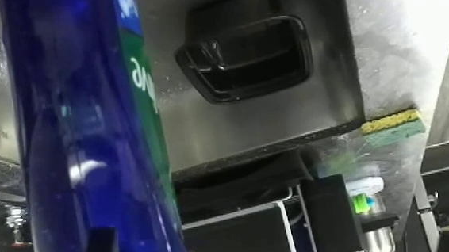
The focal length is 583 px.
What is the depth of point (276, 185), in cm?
82.0
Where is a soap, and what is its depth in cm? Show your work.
Position in the image: (85, 128)
Edge pixels: (19, 137), (156, 109)
Apparent span = sqrt((156 - 19)^2 + (137 - 109)^2) = 140 px
Actual span ≈ 4.9 cm
Distance from the camera = focal length * actual span / apparent span = 583 * 4.9 / 140 = 20.4 cm
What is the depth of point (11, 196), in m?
0.735
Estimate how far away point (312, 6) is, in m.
0.620
